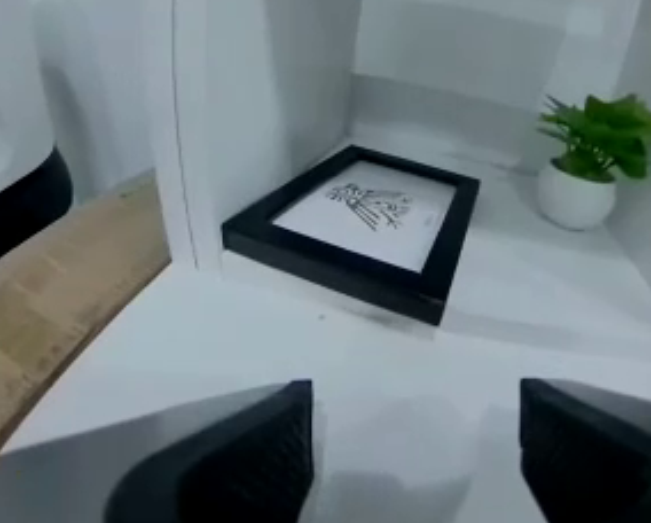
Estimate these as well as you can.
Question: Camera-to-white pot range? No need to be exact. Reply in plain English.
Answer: Roughly 7 in.

